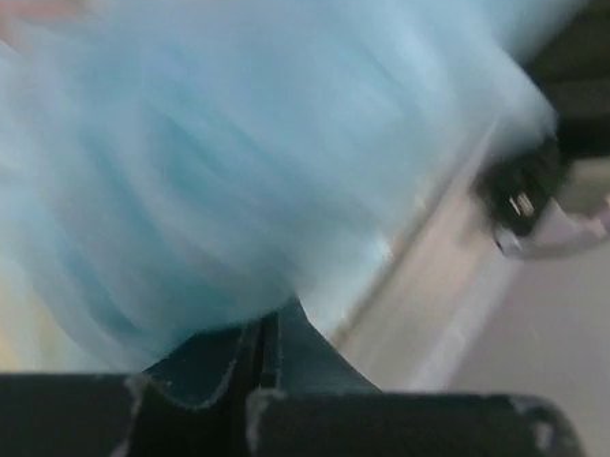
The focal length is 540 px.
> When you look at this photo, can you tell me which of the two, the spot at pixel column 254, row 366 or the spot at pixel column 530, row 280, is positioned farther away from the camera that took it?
spot at pixel column 530, row 280
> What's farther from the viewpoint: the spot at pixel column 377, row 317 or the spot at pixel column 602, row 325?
spot at pixel column 602, row 325
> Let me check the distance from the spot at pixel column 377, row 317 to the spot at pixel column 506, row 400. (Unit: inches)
12.8
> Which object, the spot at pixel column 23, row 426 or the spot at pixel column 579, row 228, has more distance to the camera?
spot at pixel column 579, row 228
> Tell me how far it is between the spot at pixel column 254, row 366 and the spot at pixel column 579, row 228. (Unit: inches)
17.3
